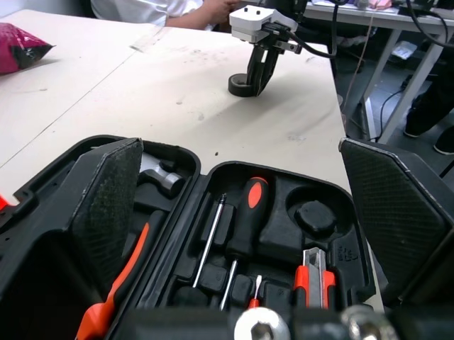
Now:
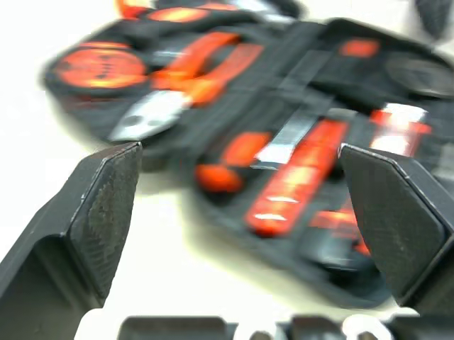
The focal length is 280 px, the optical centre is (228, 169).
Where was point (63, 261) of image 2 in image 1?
on the gripper
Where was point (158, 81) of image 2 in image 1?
hidden
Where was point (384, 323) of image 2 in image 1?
on the gripper
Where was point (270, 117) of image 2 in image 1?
hidden
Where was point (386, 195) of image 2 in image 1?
on the gripper
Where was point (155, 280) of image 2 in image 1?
out of view
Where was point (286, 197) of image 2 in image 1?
out of view
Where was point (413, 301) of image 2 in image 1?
on the gripper
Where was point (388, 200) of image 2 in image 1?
on the gripper
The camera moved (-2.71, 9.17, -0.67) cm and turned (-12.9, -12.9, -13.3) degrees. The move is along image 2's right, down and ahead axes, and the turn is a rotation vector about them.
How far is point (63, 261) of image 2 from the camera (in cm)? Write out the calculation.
In image 1: it moves with the camera, so can't triangulate
Depth by eye: about 5.7 cm
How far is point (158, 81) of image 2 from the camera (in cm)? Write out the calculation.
In image 1: hidden, so can't triangulate
Depth by eye: about 21.6 cm
